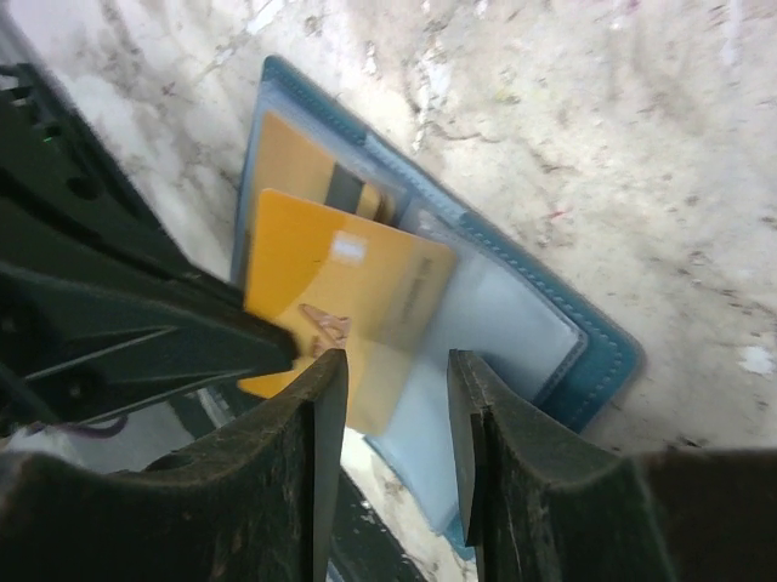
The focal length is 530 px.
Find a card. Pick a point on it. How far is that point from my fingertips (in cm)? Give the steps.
Where the fingertips would meet: at (399, 359), depth: about 14.9 cm
Card: at (350, 275), depth: about 15.3 cm
Ahead = object depth - fingertip depth = 15.3 - 14.9 = 0.4 cm
Right of the fingertips: about -1.5 cm
Down from the fingertips: about -2.4 cm
Straight-line distance = sqrt(ahead^2 + right^2 + down^2) = sqrt(0.4^2 + (-1.5)^2 + (-2.4)^2) = 2.9 cm
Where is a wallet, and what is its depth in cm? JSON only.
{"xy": [515, 315], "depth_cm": 13.6}
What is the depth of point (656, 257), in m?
0.11
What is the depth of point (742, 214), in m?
0.10
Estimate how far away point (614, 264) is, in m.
0.12
